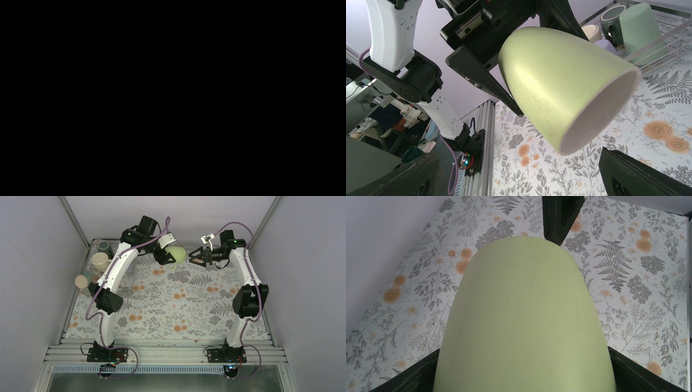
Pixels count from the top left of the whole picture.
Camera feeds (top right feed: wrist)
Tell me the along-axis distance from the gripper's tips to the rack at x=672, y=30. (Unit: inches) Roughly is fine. 13 in
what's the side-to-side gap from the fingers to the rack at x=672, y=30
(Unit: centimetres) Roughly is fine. 31 cm right
